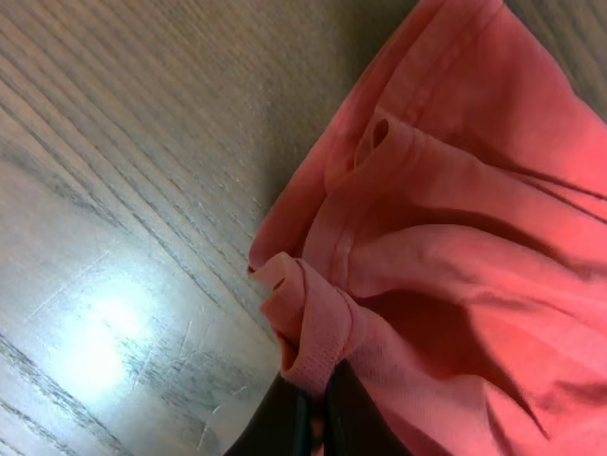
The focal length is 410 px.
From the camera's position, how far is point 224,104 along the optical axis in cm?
17.4

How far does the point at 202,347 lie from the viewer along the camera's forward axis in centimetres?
18.3

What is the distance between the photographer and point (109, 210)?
172 millimetres

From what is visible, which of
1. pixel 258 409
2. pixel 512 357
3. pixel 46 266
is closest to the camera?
pixel 258 409

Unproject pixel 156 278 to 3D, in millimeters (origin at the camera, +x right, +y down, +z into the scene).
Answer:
(-63, 21, 177)

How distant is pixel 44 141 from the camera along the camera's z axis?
0.165 meters

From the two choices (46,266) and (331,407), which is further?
(46,266)

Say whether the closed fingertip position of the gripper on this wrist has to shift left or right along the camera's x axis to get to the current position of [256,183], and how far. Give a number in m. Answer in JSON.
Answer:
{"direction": "left", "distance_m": 0.023}

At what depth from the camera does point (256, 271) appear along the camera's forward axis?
0.167 m

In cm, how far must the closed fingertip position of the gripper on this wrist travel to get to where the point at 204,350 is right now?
10.2

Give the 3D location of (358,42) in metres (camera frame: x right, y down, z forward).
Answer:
(0.024, -0.082, 0.181)

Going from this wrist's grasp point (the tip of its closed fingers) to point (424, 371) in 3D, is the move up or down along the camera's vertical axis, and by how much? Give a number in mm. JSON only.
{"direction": "down", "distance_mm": 30}

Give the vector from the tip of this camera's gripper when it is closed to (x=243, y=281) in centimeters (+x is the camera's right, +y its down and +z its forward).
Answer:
(-2.9, -1.0, 8.8)

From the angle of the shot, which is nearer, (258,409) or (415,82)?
(258,409)

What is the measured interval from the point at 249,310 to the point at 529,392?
5.60 inches

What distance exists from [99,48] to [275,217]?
97mm

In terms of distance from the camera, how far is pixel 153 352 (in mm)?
180

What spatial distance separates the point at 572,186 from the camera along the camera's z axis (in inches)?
7.61

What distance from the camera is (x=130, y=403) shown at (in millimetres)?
181

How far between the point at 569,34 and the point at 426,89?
86mm

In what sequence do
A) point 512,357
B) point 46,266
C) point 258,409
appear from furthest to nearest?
1. point 512,357
2. point 46,266
3. point 258,409

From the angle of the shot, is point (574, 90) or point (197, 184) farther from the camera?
point (574, 90)

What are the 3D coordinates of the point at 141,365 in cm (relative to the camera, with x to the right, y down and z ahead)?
(-7.1, 6.0, 18.0)

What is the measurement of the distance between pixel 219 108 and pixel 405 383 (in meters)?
0.139

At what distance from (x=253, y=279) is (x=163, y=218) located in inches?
1.82

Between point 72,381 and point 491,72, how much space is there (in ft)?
0.744

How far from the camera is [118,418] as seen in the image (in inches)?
7.12
